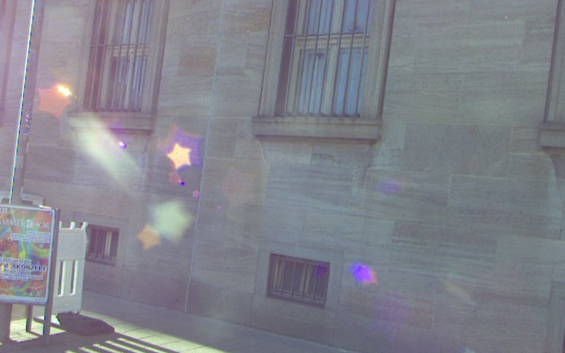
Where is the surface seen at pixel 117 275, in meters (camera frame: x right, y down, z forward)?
(-2.41, 1.38, 8.81)

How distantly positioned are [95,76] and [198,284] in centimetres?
357

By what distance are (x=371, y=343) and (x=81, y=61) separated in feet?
19.8

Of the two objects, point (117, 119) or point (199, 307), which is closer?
point (199, 307)

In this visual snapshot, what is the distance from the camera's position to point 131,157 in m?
8.96

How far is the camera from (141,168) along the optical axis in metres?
8.87

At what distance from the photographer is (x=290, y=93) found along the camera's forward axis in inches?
314

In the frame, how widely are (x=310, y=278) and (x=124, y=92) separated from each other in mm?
3960

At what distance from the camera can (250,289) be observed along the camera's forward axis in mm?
7807

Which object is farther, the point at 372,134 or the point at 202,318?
the point at 202,318

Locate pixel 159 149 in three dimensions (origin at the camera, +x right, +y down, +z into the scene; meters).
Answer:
(-1.75, -0.37, 8.74)

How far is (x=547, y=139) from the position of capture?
6.37m

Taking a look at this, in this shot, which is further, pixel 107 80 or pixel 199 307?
pixel 107 80

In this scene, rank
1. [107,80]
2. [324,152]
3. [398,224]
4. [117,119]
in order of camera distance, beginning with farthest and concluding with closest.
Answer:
[107,80] → [117,119] → [324,152] → [398,224]

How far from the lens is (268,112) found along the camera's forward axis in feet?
26.1

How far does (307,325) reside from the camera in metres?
7.36

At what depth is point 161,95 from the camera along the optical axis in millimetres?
8834

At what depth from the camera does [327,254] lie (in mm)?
7374

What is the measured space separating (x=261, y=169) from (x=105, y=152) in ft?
9.04

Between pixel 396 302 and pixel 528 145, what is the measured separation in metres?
2.10

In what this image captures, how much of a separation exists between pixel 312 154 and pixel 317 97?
814mm

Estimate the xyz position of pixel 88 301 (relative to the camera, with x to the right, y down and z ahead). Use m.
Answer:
(-2.66, 1.64, 8.26)

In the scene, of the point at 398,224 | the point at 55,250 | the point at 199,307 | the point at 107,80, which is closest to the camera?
the point at 55,250
